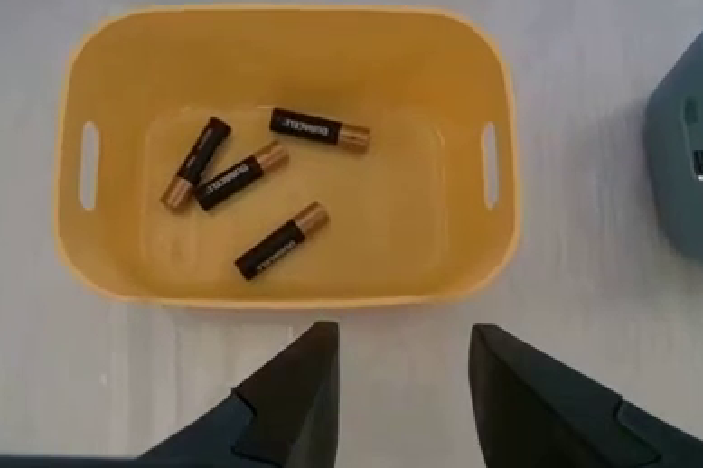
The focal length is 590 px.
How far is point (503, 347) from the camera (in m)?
0.09
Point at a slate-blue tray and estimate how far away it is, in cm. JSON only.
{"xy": [673, 147], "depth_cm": 23.8}
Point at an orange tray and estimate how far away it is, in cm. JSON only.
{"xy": [286, 28], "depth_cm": 21.5}
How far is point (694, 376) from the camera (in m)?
0.25
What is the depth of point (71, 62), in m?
0.20
